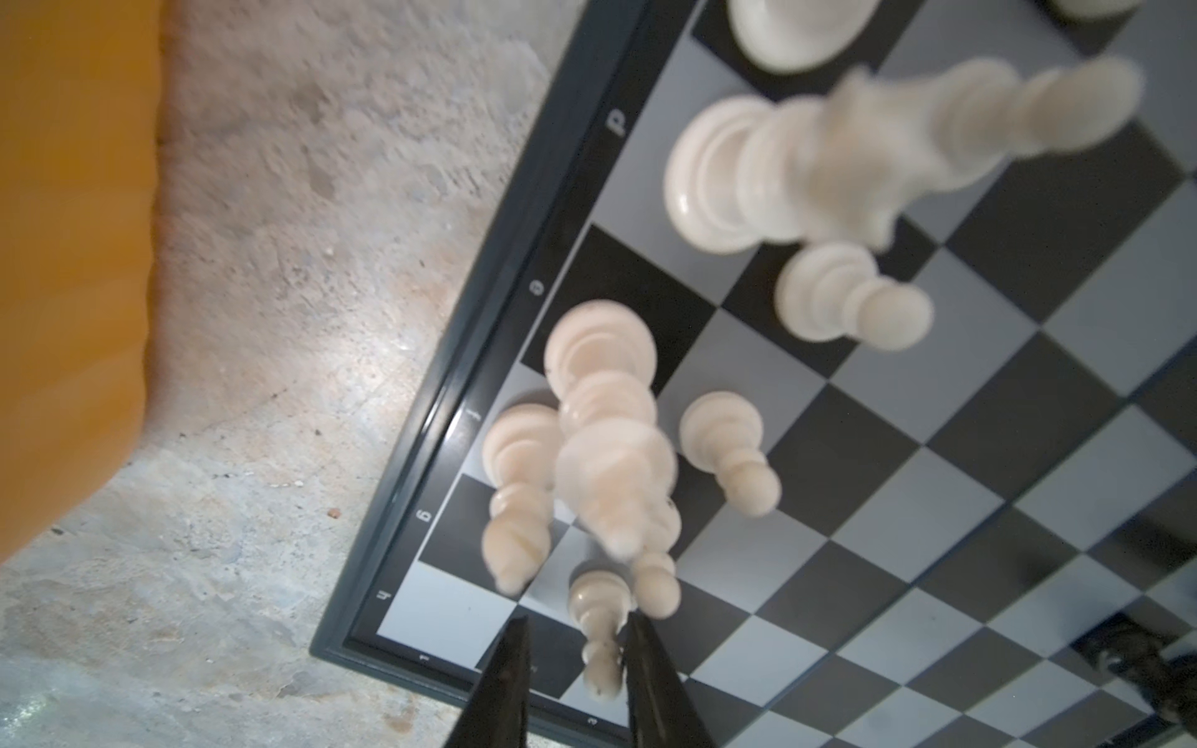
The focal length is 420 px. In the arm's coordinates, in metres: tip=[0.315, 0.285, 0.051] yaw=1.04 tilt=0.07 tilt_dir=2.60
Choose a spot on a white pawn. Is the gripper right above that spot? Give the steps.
White pawn: pixel (602, 641)
Going straight down, the gripper lands at: (571, 642)
Offset right in the image ≈ 0.006 m
Offset up in the image ≈ 0.001 m
Image right, in the arm's axes = (cos(yaw), sin(yaw)) = (cos(1.04), sin(1.04)) = (0.506, 0.862)
Image up, in the arm's axes = (-sin(yaw), cos(yaw)) = (-0.862, 0.506)
Move = offset right × image right + offset up × image up = 0.006 × (0.506, 0.862) + 0.001 × (-0.862, 0.506) = (0.002, 0.006) m
Goal = tip + move = (0.315, 0.285) + (0.002, 0.006) = (0.317, 0.291) m
Distance to move = √(0.002² + 0.006²) = 0.006 m
Lined up (within 0.02 m)? 0.006 < 0.02, so yes
